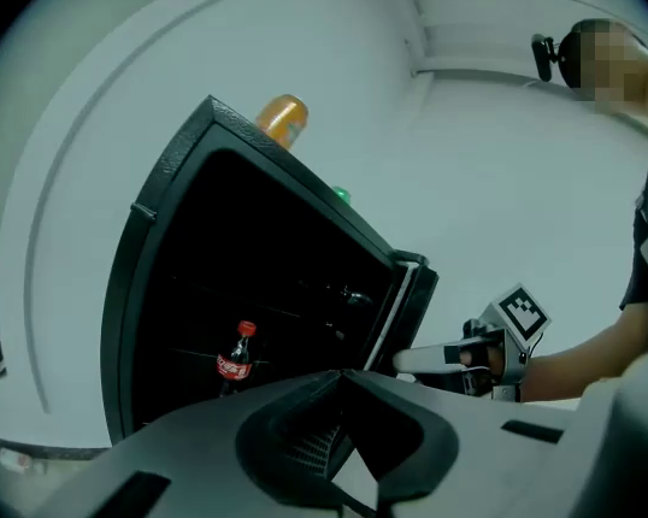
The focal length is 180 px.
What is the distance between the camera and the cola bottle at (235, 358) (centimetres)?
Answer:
25.9
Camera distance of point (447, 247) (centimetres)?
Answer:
59.5
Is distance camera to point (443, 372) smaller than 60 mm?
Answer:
no
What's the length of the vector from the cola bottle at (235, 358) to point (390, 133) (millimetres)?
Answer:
1197
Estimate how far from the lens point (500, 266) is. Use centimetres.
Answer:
46.5
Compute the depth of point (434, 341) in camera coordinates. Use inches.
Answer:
20.3
